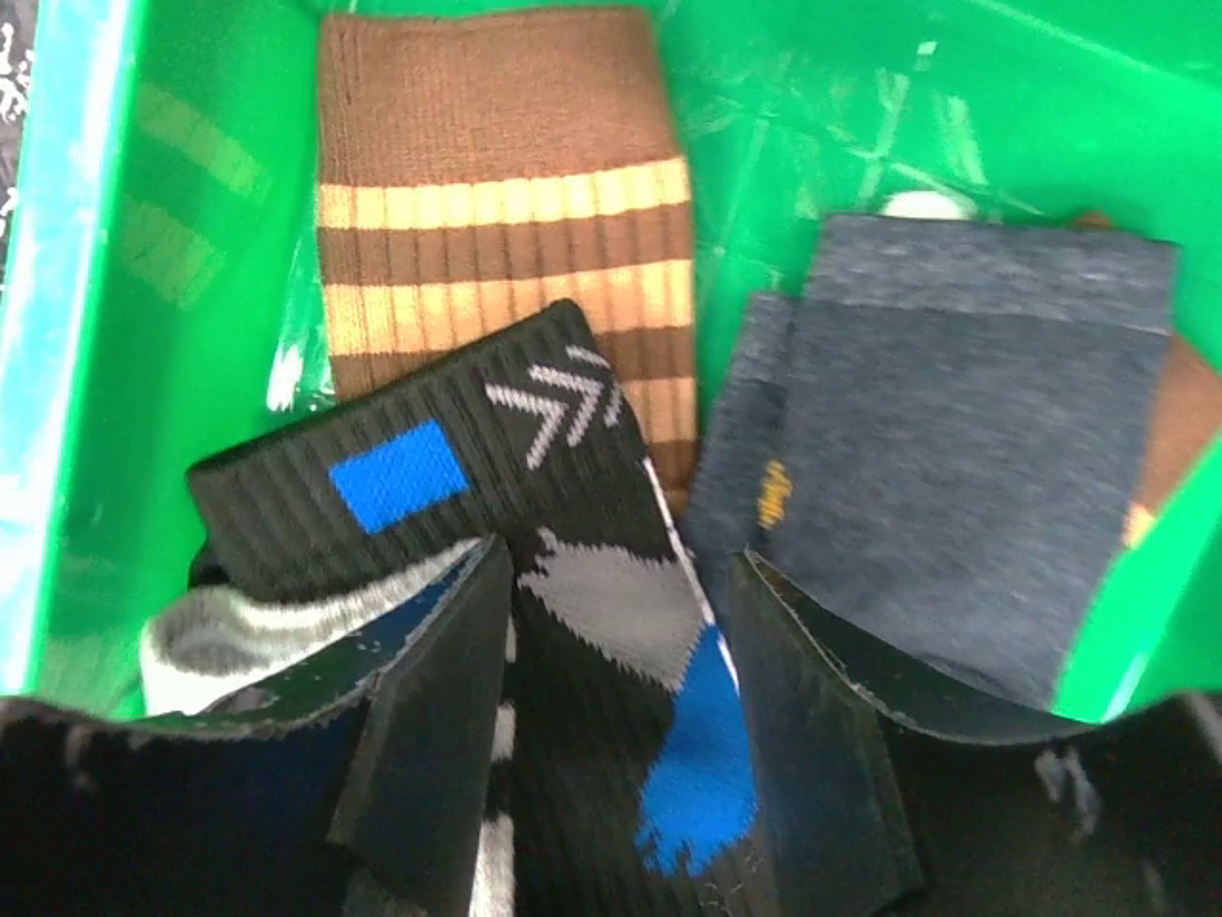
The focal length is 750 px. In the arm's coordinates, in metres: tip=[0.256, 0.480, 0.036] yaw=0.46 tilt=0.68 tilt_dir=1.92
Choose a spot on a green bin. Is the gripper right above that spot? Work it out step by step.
Green bin: at (58, 287)
Spot straight below the gripper: (609, 564)
Gap right in the picture ≈ -0.072 m
Gap up in the picture ≈ 0.053 m
Picture right, in the arm's axes = (cos(yaw), sin(yaw)) = (cos(0.46), sin(0.46)) = (0.896, 0.444)
Picture up, in the arm's axes = (-sin(yaw), cos(yaw)) = (-0.444, 0.896)
Move = gap right · picture right + gap up · picture up = -0.072 · (0.896, 0.444) + 0.053 · (-0.444, 0.896) = (-0.088, 0.016) m
New position = tip + move = (0.256, 0.480) + (-0.088, 0.016) = (0.168, 0.496) m
Distance to move = √((-0.088)² + 0.016²) = 0.089 m
Lined up (within 0.02 m)? 0.089 ≥ 0.02, so no
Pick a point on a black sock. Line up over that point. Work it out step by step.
Black sock: at (556, 449)
Spot straight below the gripper: (609, 564)
Gap right in the picture ≈ -0.009 m
Gap up in the picture ≈ 0.024 m
Picture right, in the arm's axes = (cos(yaw), sin(yaw)) = (cos(0.46), sin(0.46)) = (0.896, 0.444)
Picture up, in the arm's axes = (-sin(yaw), cos(yaw)) = (-0.444, 0.896)
Move = gap right · picture right + gap up · picture up = -0.009 · (0.896, 0.444) + 0.024 · (-0.444, 0.896) = (-0.019, 0.018) m
New position = tip + move = (0.256, 0.480) + (-0.019, 0.018) = (0.237, 0.498) m
Distance to move = √((-0.019)² + 0.018²) = 0.026 m
Lined up before moving (within 0.02 m)? 0.026 ≥ 0.02, so no
